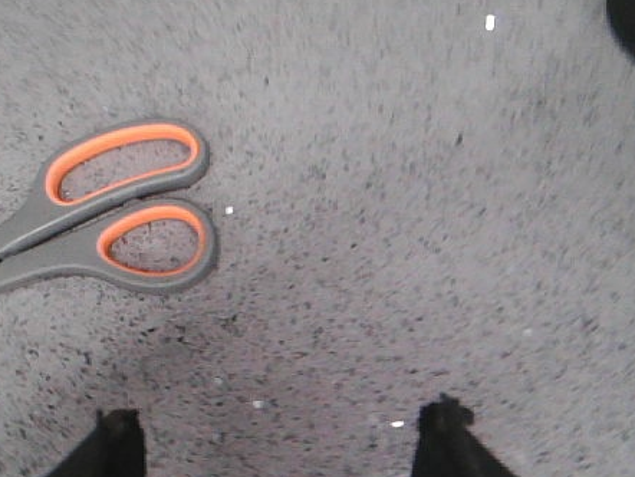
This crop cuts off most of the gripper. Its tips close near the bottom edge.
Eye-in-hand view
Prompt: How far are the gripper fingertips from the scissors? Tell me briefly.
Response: Close to 21.8 centimeters.

